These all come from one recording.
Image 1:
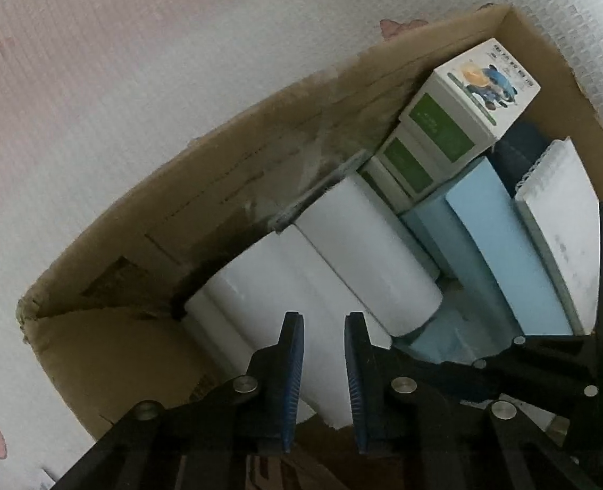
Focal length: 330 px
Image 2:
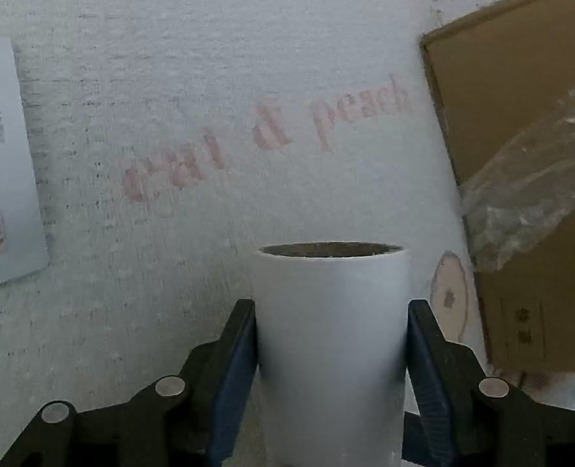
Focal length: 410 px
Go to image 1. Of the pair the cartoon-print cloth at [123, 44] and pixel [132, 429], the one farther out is the cartoon-print cloth at [123, 44].
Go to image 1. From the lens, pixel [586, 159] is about 16.7 cm away.
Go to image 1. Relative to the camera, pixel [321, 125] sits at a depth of 12.9 cm.
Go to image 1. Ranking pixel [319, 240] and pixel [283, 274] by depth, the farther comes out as pixel [319, 240].
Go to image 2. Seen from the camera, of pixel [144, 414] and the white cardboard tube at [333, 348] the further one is the white cardboard tube at [333, 348].
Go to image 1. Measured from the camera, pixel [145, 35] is 26.3 cm away.
